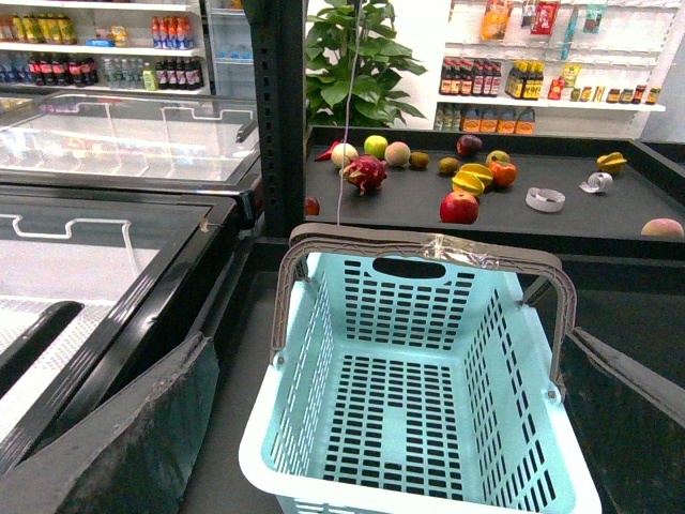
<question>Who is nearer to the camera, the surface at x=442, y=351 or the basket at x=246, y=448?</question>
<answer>The basket at x=246, y=448</answer>
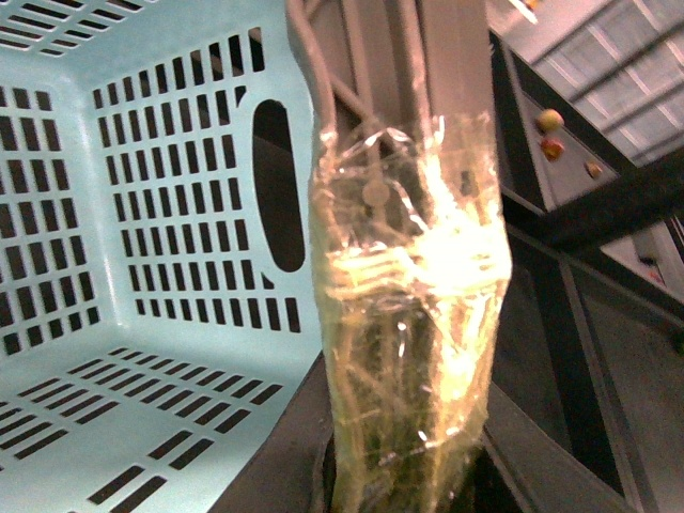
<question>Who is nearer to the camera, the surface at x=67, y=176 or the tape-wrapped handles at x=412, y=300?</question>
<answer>The tape-wrapped handles at x=412, y=300</answer>
